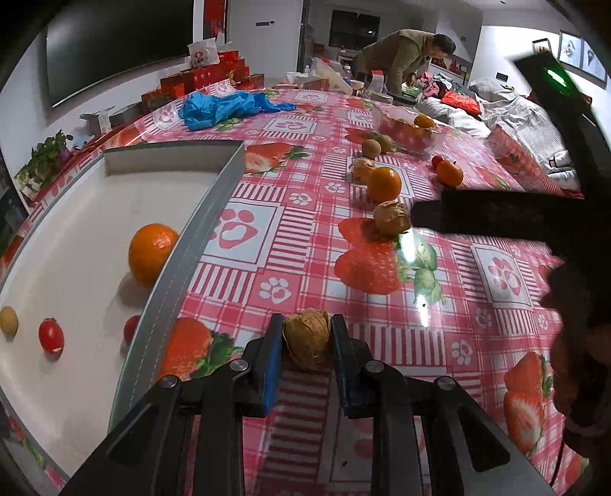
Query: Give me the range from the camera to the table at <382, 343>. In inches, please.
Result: 5.0 in
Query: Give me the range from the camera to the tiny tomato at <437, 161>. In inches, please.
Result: 10.9 in
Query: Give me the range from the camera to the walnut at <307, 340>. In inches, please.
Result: 4.1 in
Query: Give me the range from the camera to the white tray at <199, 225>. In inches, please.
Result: 5.5 in
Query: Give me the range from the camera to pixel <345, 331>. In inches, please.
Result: 4.1 in
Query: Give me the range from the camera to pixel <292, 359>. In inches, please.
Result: 4.5 in
